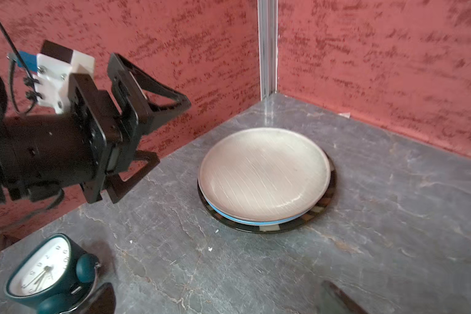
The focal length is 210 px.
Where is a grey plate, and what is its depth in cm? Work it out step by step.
Location: (264, 174)
Edges: (200, 165), (328, 186)
Span in pixels = √((328 - 200)² + (186 - 165)²) = 130 px
Real span ≈ 20.2 cm
Distance = focal length · real span / span in pixels = 210 · 20.2 / 130 = 32.6 cm
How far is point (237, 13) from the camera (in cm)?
48.1
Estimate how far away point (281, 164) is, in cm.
36.4
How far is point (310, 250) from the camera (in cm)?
27.6
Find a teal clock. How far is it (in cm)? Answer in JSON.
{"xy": [46, 272], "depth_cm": 27.9}
